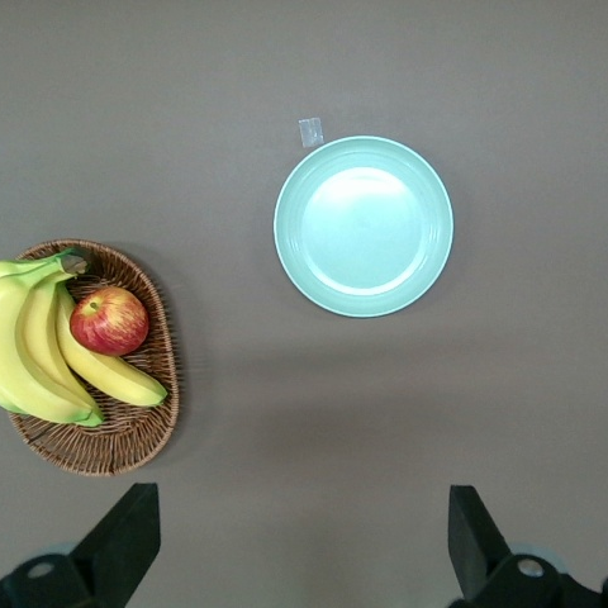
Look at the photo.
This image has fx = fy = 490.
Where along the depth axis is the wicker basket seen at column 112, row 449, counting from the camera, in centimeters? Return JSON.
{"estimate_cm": 59.8}
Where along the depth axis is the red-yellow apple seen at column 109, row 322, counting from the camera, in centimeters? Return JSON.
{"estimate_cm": 52.3}
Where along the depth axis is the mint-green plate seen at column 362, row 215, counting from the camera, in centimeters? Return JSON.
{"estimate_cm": 56.1}
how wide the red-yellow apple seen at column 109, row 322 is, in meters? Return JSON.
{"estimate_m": 0.079}
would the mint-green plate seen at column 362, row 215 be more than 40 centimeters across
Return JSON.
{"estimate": false}
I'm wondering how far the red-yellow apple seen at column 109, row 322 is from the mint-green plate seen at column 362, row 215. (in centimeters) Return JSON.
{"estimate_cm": 30.1}
